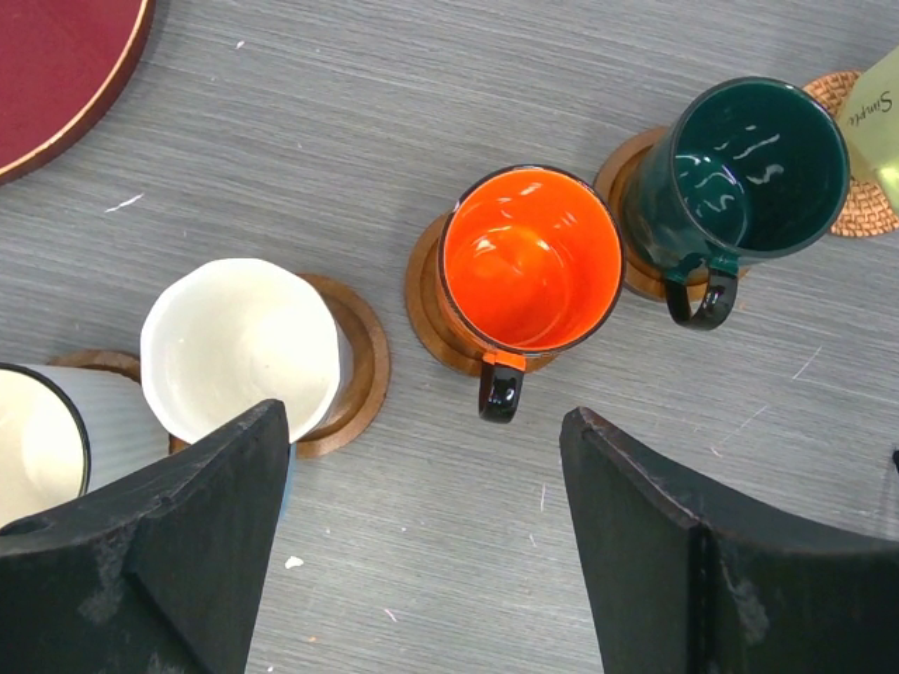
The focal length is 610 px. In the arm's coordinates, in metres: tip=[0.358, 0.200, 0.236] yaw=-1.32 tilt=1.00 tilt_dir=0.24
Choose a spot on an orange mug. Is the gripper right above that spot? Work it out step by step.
Orange mug: at (531, 249)
Spot straight below the gripper: (418, 418)
Offset right in the picture ≈ 0.067 m
Offset up in the picture ≈ 0.101 m
Picture right, in the arm's axes = (cos(yaw), sin(yaw)) = (cos(-1.32), sin(-1.32)) = (0.248, -0.969)
Picture up, in the arm's axes = (-sin(yaw), cos(yaw)) = (0.969, 0.248)
Move = offset right × picture right + offset up × picture up = 0.067 × (0.248, -0.969) + 0.101 × (0.969, 0.248) = (0.114, -0.040) m
New position = tip + move = (0.358, 0.200) + (0.114, -0.040) = (0.472, 0.160) m
Length of the move = √(0.114² + (-0.040)²) = 0.121 m
Lined up (within 0.02 m)? 0.121 ≥ 0.02, so no
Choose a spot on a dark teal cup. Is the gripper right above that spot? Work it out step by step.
Dark teal cup: at (738, 186)
Spot straight below the gripper: (418, 418)
Offset right in the picture ≈ 0.190 m
Offset up in the picture ≈ 0.137 m
Picture right, in the arm's axes = (cos(yaw), sin(yaw)) = (cos(-1.32), sin(-1.32)) = (0.248, -0.969)
Picture up, in the arm's axes = (-sin(yaw), cos(yaw)) = (0.969, 0.248)
Move = offset right × picture right + offset up × picture up = 0.190 × (0.248, -0.969) + 0.137 × (0.969, 0.248) = (0.180, -0.150) m
New position = tip + move = (0.358, 0.200) + (0.180, -0.150) = (0.538, 0.050) m
Length of the move = √(0.180² + (-0.150)²) = 0.234 m
Lined up (within 0.02 m)? 0.234 ≥ 0.02, so no
